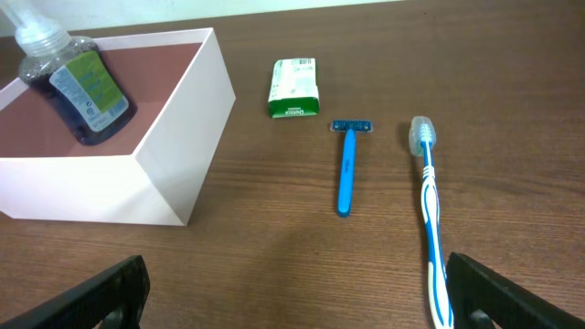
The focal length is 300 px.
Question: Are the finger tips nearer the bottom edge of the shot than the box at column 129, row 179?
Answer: yes

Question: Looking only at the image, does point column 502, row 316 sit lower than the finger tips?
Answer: yes

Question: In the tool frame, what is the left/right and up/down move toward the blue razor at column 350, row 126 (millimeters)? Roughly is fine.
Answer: right: 62 mm and down: 23 mm

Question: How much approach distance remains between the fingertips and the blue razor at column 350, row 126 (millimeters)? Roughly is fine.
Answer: 228 mm

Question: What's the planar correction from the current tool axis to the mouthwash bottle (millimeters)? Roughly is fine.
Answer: left: 231 mm and up: 35 mm

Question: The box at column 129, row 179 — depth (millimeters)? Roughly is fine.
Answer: 214 mm

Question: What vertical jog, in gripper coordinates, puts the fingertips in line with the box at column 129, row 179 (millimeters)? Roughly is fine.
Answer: down: 28 mm

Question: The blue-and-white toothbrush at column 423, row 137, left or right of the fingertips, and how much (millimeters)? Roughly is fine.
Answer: right: 120 mm

